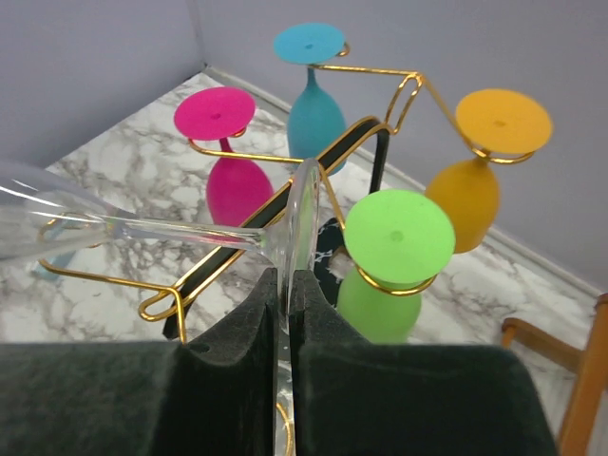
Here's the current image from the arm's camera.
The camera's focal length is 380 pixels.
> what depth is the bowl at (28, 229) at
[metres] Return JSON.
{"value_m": 0.154}
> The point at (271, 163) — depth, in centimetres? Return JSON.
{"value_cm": 69.4}
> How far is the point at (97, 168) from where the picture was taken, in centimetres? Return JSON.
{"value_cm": 70.2}
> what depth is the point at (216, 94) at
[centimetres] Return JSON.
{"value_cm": 35.9}
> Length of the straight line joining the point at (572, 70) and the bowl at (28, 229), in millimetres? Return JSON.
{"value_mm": 497}
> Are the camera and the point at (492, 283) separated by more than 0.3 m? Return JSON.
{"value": true}
